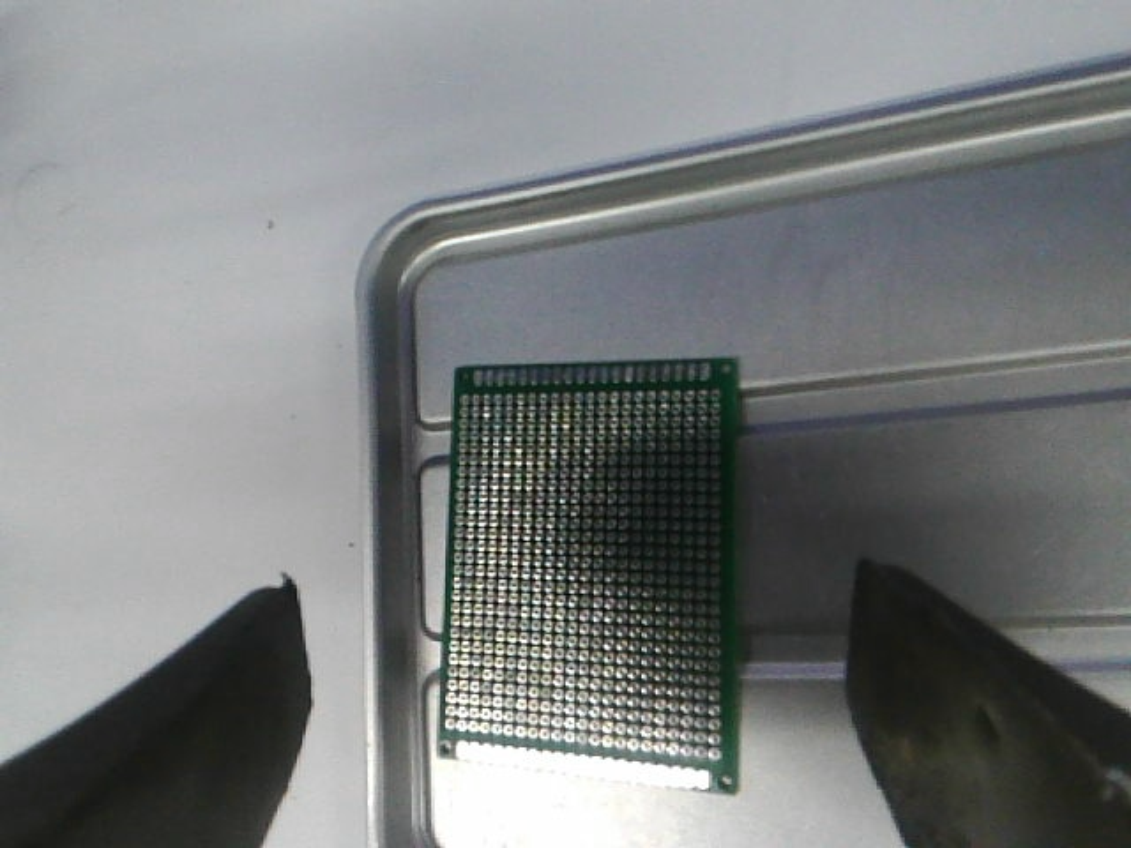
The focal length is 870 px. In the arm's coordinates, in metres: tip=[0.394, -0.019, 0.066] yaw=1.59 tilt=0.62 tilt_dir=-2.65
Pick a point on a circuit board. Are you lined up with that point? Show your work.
Circuit board: pixel (591, 640)
Going straight down, the gripper lands at: (670, 617)
Offset right in the picture ≈ -0.016 m
Offset up in the picture ≈ -0.004 m
Picture right, in the arm's axes = (cos(yaw), sin(yaw)) = (cos(1.59), sin(1.59)) = (-0.019, 1.000)
Picture up, in the arm's axes = (-sin(yaw), cos(yaw)) = (-1.000, -0.019)
Move = offset right × picture right + offset up × picture up = -0.016 × (-0.019, 1.000) + (-0.004) × (-1.000, -0.019) = (0.004, -0.016) m
Goal = tip + move = (0.394, -0.019) + (0.004, -0.016) = (0.398, -0.035) m
Distance to move = √(0.004² + (-0.016)²) = 0.016 m
Lined up (within 0.02 m)? 0.016 < 0.02, so yes
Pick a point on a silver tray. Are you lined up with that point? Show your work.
Silver tray: pixel (909, 272)
Going straight down, the gripper lands at: (670, 617)
Offset right in the picture ≈ 0.048 m
Offset up in the picture ≈ 0.064 m
Picture right, in the arm's axes = (cos(yaw), sin(yaw)) = (cos(1.59), sin(1.59)) = (-0.019, 1.000)
Picture up, in the arm's axes = (-sin(yaw), cos(yaw)) = (-1.000, -0.019)
Move = offset right × picture right + offset up × picture up = 0.048 × (-0.019, 1.000) + 0.064 × (-1.000, -0.019) = (-0.065, 0.047) m
Goal = tip + move = (0.394, -0.019) + (-0.065, 0.047) = (0.329, 0.028) m
Distance to move = √((-0.065)² + 0.047²) = 0.080 m
Lined up (within 0.02 m)? 0.080 ≥ 0.02, so no
